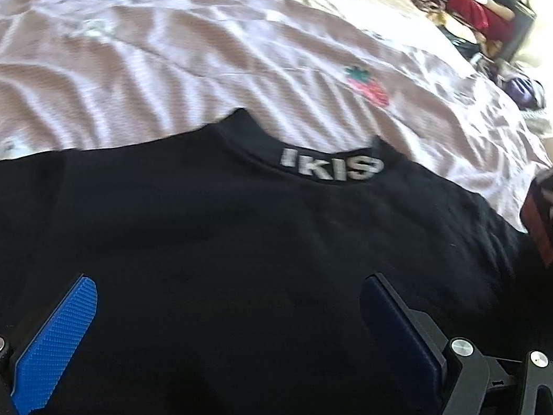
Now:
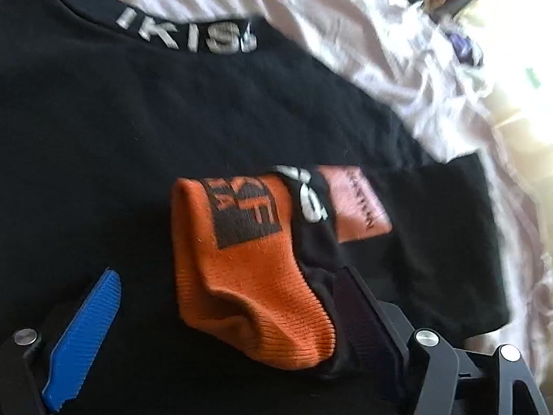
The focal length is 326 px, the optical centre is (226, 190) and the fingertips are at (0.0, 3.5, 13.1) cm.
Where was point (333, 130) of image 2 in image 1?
[442, 229]
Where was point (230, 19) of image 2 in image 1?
[361, 147]
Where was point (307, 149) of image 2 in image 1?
[425, 248]
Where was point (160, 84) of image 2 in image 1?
[325, 214]
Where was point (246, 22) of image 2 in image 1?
[372, 148]
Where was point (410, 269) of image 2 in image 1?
[506, 335]
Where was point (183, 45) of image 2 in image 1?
[332, 176]
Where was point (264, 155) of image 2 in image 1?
[398, 258]
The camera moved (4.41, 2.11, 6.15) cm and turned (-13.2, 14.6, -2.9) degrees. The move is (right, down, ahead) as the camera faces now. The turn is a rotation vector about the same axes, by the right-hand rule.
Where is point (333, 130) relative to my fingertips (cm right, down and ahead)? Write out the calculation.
In image 1: (442, 229)
Lens distortion: too large to triangulate
Depth by eye: about 19.4 cm
Right of the camera: about 6.7 cm
Down from the camera: about -3.7 cm
Offset = (right, down, depth) - fingertips = (6.7, -3.7, 19.4) - (0.0, 3.5, 13.1) = (6.7, -7.2, 6.3) cm
Between the fingers? no
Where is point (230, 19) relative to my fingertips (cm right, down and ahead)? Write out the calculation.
In image 1: (361, 147)
Lens distortion: too large to triangulate
Depth by eye: about 18.5 cm
Right of the camera: about 0.3 cm
Down from the camera: about -10.8 cm
Offset = (right, down, depth) - fingertips = (0.3, -10.8, 18.5) - (0.0, 3.5, 13.1) = (0.3, -14.3, 5.4) cm
Between the fingers? no
